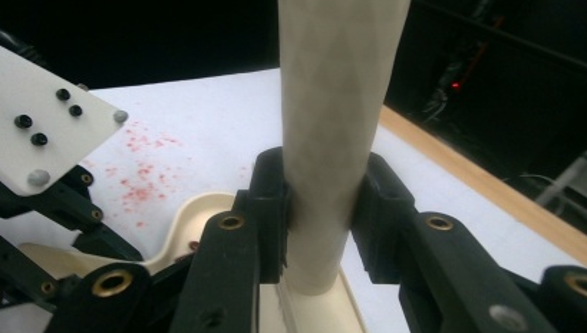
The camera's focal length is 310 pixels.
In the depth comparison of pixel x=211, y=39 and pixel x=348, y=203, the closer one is pixel x=348, y=203.
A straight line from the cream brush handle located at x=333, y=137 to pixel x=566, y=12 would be 1799 millimetres long.
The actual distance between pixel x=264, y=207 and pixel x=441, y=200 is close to 316 millimetres.
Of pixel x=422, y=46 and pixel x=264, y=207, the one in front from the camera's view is pixel x=264, y=207.
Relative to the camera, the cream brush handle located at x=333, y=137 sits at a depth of 71 millimetres.
